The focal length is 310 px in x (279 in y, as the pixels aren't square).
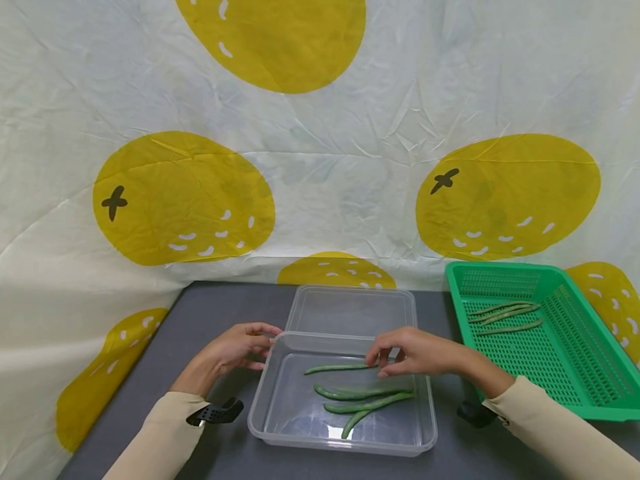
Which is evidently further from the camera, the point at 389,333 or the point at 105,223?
the point at 105,223

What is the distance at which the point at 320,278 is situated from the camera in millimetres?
786

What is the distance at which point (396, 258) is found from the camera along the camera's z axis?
706 mm

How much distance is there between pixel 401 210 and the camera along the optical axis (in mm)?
615

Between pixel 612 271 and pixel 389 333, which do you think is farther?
pixel 612 271

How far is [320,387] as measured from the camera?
0.582m

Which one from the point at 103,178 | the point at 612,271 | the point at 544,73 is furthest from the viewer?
the point at 612,271

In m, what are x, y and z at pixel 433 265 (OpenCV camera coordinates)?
(0.264, 0.066, 0.706)

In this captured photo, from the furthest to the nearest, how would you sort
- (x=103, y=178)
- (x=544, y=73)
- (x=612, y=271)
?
(x=612, y=271), (x=103, y=178), (x=544, y=73)

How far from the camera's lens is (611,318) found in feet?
2.086

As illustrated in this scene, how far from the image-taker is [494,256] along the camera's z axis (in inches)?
26.80

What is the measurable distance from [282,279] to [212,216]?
0.244 metres

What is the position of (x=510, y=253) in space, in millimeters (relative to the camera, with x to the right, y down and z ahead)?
(427, 35, 667)

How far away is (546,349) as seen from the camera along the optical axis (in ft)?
1.990

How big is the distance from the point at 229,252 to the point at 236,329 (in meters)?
0.236

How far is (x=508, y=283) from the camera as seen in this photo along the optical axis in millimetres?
698

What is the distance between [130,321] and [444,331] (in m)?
0.640

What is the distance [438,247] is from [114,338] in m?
0.655

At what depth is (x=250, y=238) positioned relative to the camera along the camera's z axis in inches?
28.16

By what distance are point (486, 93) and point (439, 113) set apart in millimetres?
72

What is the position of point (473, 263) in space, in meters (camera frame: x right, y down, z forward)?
(0.343, 0.060, 0.674)

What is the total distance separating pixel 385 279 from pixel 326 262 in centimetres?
15.4

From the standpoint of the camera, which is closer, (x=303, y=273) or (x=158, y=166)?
(x=158, y=166)
